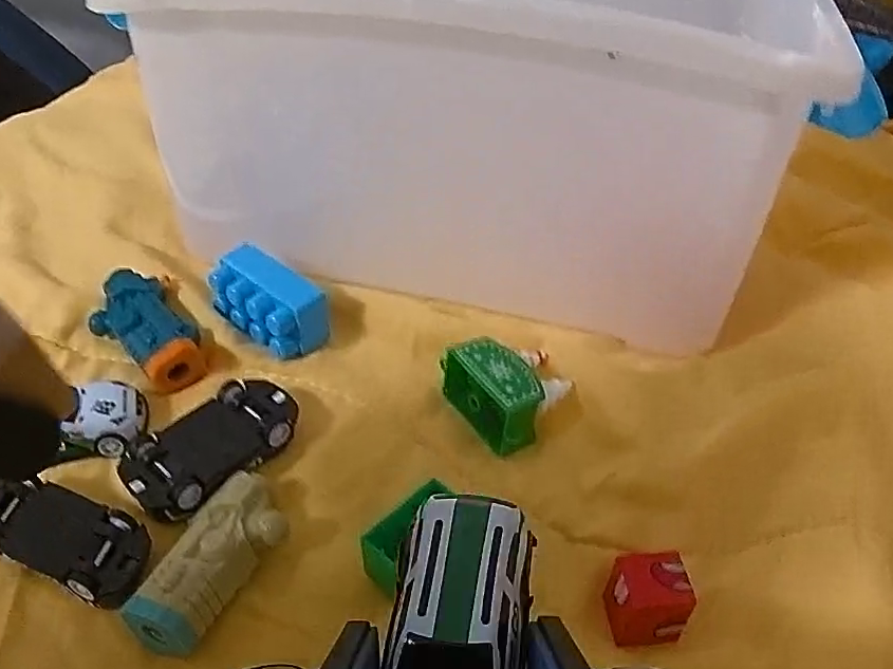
If I tell you to grab whichever is farther right in the image, which do you take, the blue brick at [264, 300] or the red cube at [650, 598]?

the red cube

If a vertical line is drawn on the image halfway between the blue brick at [264, 300] and the red cube at [650, 598], is the red cube at [650, 598] to its left or right?

right

